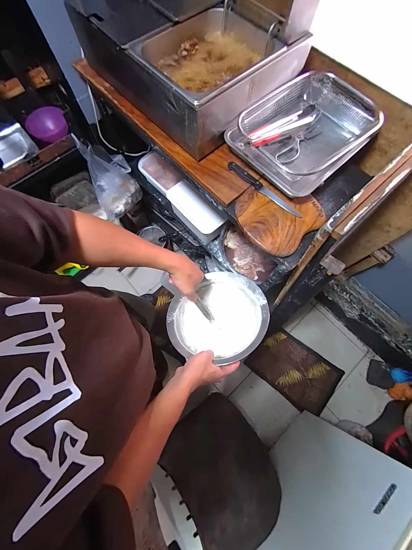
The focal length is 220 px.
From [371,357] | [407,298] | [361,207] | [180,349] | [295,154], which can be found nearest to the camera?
[361,207]

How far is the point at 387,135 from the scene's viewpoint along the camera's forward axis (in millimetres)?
671

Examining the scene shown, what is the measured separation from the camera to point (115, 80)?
76.4cm

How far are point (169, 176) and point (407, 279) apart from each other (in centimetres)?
135.1

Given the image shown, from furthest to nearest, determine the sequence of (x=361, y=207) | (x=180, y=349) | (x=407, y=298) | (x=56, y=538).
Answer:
(x=407, y=298)
(x=180, y=349)
(x=361, y=207)
(x=56, y=538)

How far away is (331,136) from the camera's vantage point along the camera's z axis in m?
0.697

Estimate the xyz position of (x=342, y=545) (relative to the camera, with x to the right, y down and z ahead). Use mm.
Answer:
(363, 722, 593)

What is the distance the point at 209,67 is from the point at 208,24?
0.468 feet

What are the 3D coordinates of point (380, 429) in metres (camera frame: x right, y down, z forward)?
(0.902, 0.795, 1.149)

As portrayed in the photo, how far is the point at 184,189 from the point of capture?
944 mm

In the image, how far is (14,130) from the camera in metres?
0.738

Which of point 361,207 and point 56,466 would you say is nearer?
point 56,466

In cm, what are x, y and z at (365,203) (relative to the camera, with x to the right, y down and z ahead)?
(33.3, -14.9, 46.5)

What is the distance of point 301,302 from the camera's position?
2.465 feet

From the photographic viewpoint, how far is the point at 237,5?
0.589 meters

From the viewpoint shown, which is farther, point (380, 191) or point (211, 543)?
point (211, 543)

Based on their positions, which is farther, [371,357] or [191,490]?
[371,357]

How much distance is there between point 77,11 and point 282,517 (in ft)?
5.744

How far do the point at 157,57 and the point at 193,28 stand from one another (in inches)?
5.31

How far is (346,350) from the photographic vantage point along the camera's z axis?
54.02 inches

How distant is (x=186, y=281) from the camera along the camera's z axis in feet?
1.710

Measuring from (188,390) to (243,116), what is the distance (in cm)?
70.9

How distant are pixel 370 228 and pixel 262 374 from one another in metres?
0.950
